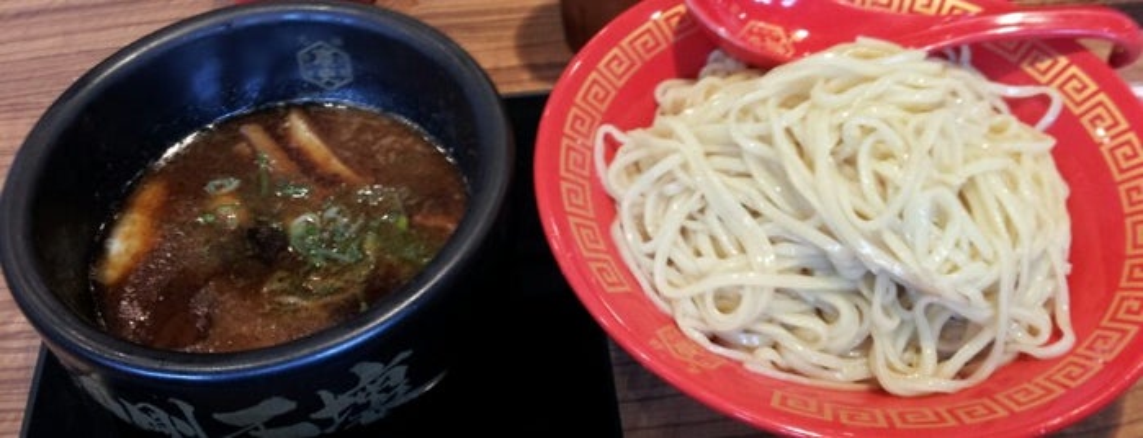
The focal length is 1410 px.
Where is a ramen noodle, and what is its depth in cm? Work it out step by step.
Location: (847, 219)
Endpoints: (599, 174), (1066, 255)
Apparent size = sqrt((1066 - 599)^2 + (255 - 174)^2) = 474 px
Actual size: about 15.7 cm
Distance = focal length * actual size / apparent size = 1410 * 15.7 / 474 = 46.7 cm
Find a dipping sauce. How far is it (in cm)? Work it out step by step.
Location: (275, 227)
Endpoints: (95, 293), (455, 165)
Apparent size = sqrt((455 - 95)^2 + (293 - 165)^2) = 382 px
Actual size: about 12.6 cm
Distance = focal length * actual size / apparent size = 1410 * 12.6 / 382 = 46.5 cm
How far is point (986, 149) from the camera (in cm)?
47.6
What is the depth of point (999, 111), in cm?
50.0
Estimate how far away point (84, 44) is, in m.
0.608
